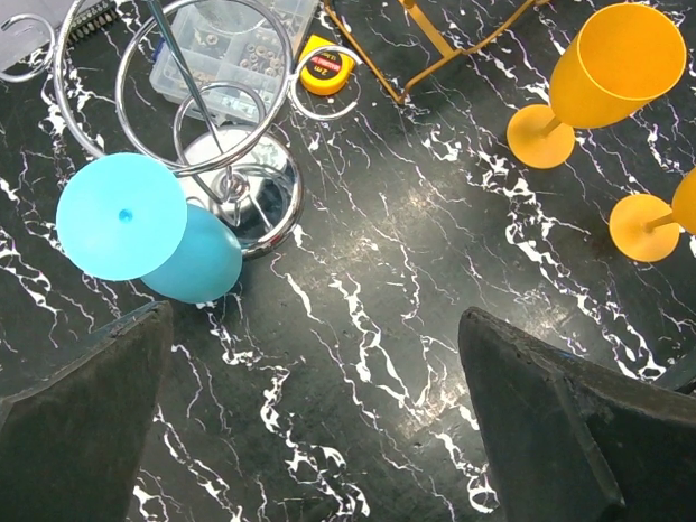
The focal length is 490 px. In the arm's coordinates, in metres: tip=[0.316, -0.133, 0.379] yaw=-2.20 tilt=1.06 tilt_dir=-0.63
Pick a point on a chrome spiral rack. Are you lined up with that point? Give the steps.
Chrome spiral rack: at (209, 164)
Where the gripper would land if it went straight down: (315, 337)
Gap right in the picture ~ -0.062 m
Gap up in the picture ~ 0.096 m
Picture right, in the arm's axes = (cos(yaw), sin(yaw)) = (cos(-2.20), sin(-2.20)) = (-0.589, -0.808)
Picture up, in the arm's axes = (-sin(yaw), cos(yaw)) = (0.808, -0.589)
Move = gap right * picture right + gap up * picture up = -0.062 * (-0.589, -0.808) + 0.096 * (0.808, -0.589) = (0.114, -0.006) m
Goal = tip + move = (0.316, -0.133) + (0.114, -0.006) = (0.430, -0.139) m
Distance to move = sqrt(0.114**2 + (-0.006)**2) = 0.114 m
Lined up (within 0.02 m)? 0.114 >= 0.02, so no
